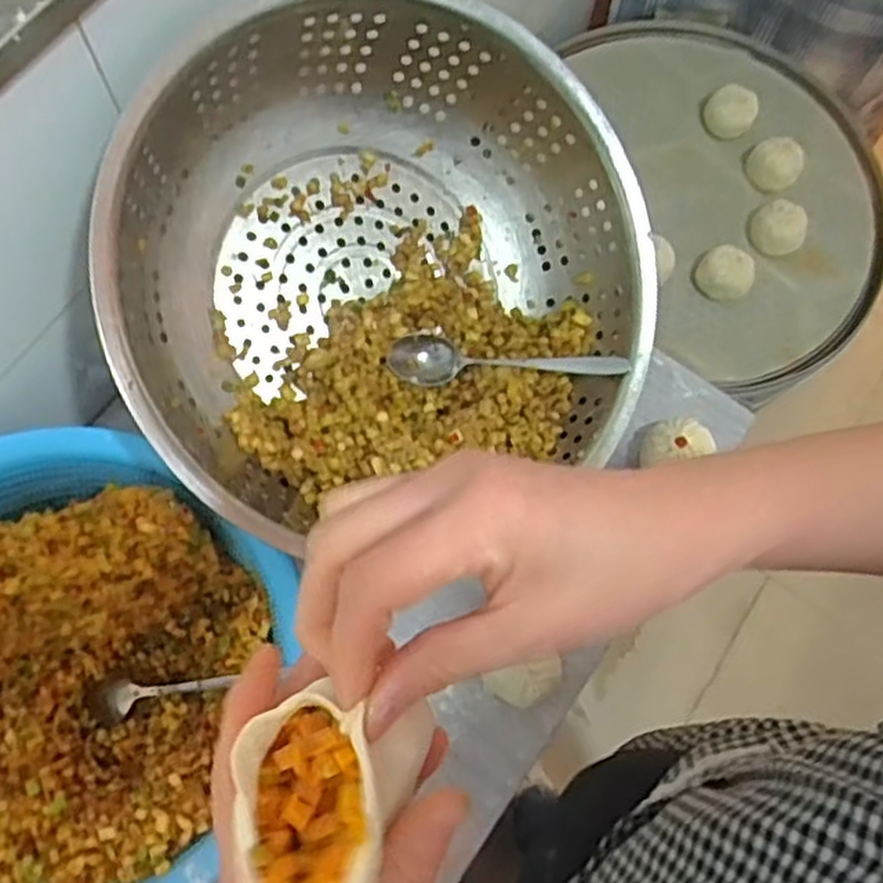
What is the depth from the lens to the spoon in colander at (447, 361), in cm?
64.9
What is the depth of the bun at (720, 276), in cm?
103.8
